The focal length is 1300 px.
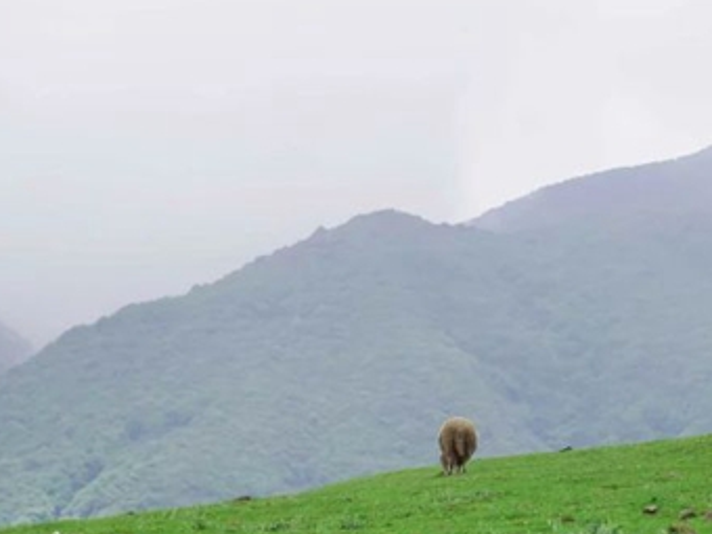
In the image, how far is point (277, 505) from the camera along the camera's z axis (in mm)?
43861

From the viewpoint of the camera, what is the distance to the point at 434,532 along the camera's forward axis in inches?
1226

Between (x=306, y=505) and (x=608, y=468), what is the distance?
12051mm

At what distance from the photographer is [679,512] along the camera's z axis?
32.2 meters

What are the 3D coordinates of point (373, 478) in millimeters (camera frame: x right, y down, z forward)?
(978, 10593, 65292)

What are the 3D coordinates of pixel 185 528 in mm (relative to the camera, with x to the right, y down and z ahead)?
(-4646, 7235, 36510)

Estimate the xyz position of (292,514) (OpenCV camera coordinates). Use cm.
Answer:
(-187, 749, 3975)

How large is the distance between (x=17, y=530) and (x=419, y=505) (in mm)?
11641

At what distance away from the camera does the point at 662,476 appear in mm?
43467

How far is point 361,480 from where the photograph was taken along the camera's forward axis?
63706 millimetres

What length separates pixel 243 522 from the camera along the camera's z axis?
124ft

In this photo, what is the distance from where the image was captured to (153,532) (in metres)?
35.8

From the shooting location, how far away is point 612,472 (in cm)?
4632

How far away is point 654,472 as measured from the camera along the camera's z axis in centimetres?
4528
